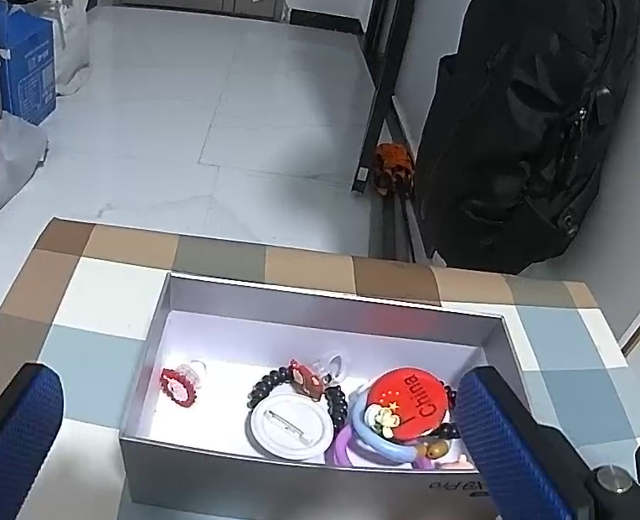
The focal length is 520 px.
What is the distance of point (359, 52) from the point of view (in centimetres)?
216.4

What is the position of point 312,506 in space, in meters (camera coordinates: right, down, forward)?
(-0.001, 0.107, 0.208)

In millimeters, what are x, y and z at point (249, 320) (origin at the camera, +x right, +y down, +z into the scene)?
(-37, 32, 268)

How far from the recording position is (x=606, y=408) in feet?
1.02

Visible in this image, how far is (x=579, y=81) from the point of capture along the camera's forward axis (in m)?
0.43

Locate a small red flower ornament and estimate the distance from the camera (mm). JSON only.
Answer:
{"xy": [179, 387], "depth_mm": 263}

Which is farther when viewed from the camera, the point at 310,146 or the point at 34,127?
the point at 310,146

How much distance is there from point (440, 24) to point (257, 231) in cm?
67.1

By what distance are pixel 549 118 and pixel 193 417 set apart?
1.414 ft

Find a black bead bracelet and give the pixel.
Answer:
[269, 382]

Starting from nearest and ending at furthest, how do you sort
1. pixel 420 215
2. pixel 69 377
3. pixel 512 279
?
pixel 69 377, pixel 512 279, pixel 420 215

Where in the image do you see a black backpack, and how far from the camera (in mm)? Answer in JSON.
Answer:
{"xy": [535, 100], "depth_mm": 469}

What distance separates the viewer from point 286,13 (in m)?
2.30

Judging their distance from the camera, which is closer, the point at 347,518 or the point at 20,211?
the point at 347,518

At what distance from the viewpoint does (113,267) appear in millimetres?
327

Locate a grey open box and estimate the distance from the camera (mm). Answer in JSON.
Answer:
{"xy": [301, 481], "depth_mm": 192}

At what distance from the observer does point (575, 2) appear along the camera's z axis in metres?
0.40

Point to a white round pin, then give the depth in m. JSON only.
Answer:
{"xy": [290, 427], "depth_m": 0.253}

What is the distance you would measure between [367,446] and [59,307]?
199 millimetres

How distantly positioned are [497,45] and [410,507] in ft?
1.60

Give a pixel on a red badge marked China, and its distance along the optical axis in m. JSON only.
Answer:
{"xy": [405, 402], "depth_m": 0.260}

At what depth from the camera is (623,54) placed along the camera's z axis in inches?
16.86

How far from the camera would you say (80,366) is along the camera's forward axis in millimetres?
261
